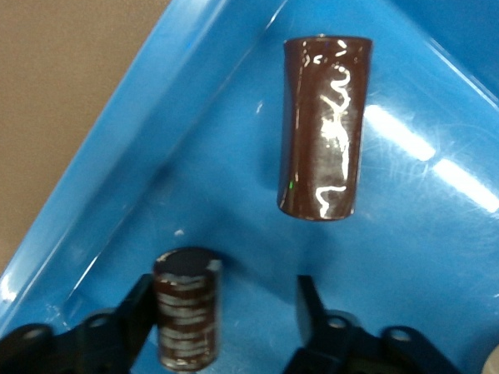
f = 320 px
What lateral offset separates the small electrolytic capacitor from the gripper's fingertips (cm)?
1.4 centimetres left
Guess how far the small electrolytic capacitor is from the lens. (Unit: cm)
Around 13.1 centimetres
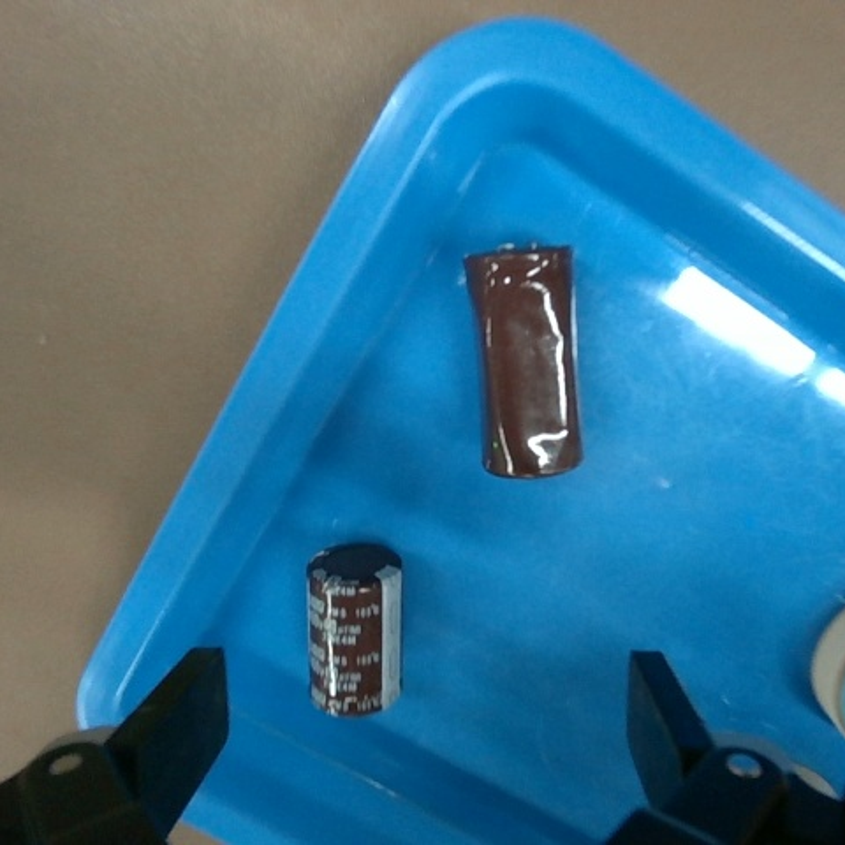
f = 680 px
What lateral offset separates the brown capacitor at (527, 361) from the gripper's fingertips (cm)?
2.5 centimetres right
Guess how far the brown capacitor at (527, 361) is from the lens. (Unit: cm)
Around 17.8 centimetres
